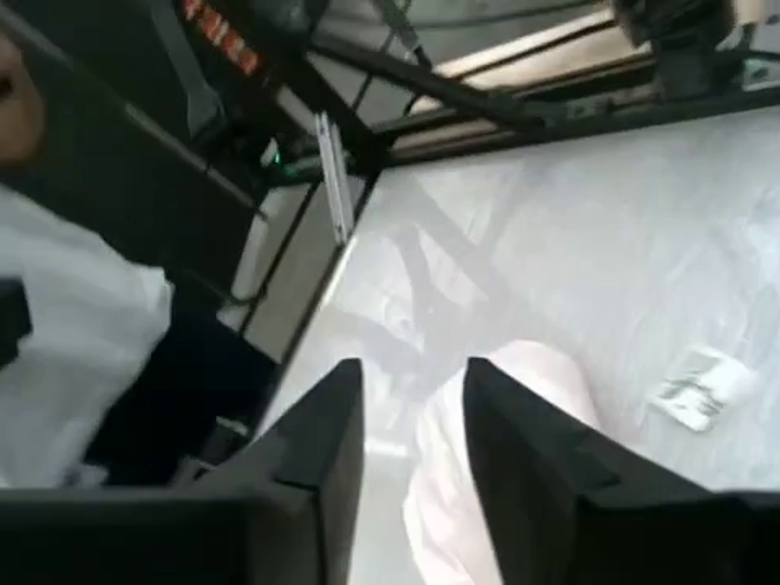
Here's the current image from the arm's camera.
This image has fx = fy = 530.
| sideways and up-down TCP shift to the cloth at pixel x=459, y=533 | 5.6cm right, then 22.5cm down |
| the cloth at pixel x=459, y=533 depth along approach from the gripper tips | 18.3cm |
